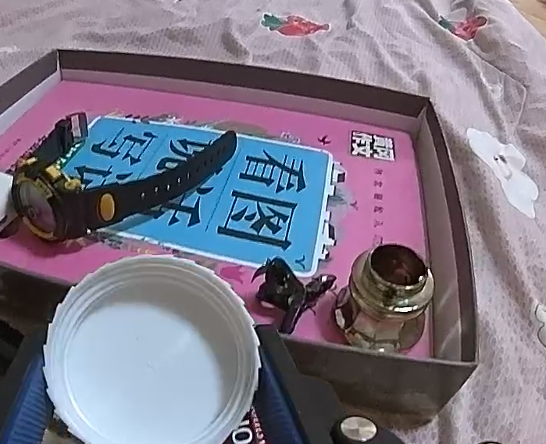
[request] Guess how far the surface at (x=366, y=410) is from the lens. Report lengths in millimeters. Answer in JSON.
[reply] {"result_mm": 189}
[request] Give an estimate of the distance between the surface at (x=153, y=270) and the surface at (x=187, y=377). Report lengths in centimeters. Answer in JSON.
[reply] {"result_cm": 2.7}
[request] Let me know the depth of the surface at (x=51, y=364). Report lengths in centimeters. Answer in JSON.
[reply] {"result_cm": 9.4}
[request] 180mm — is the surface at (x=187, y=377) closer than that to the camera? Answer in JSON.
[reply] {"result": true}
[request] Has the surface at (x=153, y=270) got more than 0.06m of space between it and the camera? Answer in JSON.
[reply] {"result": true}
